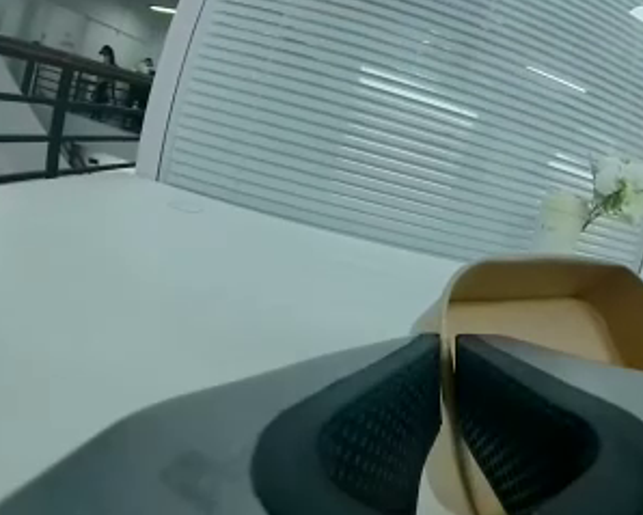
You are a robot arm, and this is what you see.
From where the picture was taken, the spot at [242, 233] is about 50.8 centimetres away.
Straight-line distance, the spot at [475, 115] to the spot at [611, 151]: 32.2 centimetres.
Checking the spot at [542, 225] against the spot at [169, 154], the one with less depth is the spot at [542, 225].
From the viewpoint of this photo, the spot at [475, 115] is 51.0 centimetres away.
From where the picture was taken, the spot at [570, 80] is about 44.3 centimetres away.
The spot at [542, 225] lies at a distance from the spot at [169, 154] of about 70.3 centimetres.
